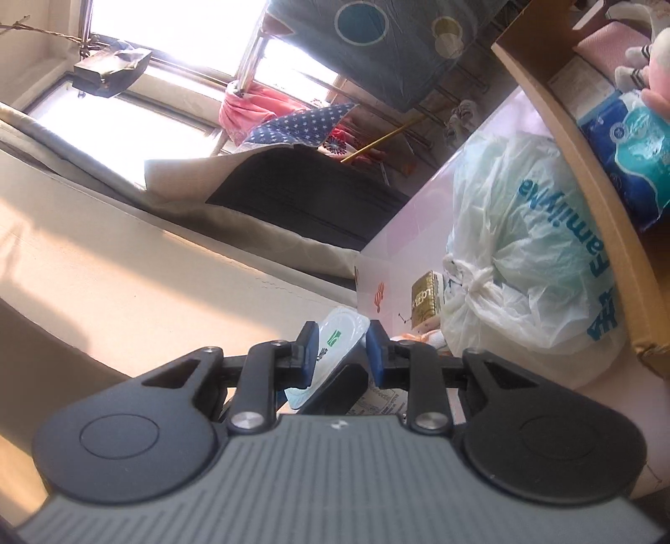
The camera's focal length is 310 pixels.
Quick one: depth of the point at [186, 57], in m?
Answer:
It's roughly 1.525m from the lens.
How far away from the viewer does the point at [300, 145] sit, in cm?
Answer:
The depth is 79.7cm.
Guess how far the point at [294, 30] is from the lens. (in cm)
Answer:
Depth: 111.0cm.
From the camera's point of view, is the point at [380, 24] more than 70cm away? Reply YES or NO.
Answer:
YES
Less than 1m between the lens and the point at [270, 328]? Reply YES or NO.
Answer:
YES
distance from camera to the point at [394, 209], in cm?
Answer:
Its depth is about 102.5cm.
